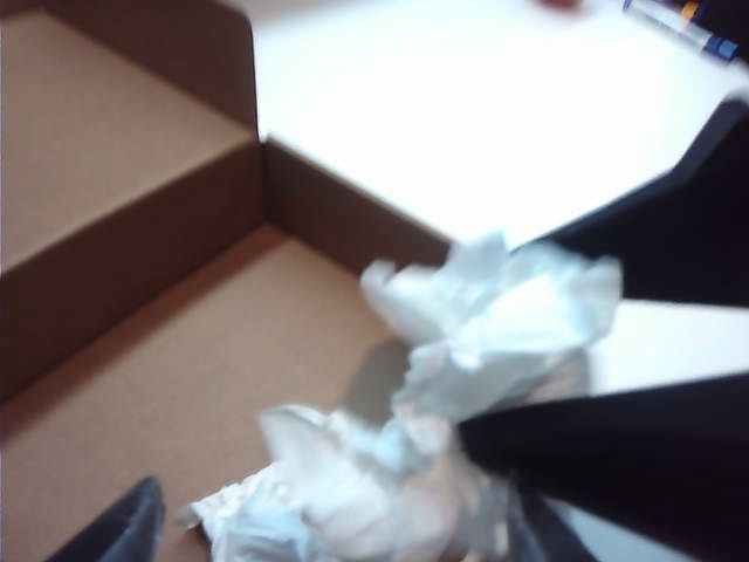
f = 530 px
The alignment correction needed for the hanging wad at (504, 317) in the gripper's own frame is 3.6 cm to the right and 1.5 cm up.
The remaining forward travel before the fingers are even with the hanging wad at (504, 317) is 3.5 cm.
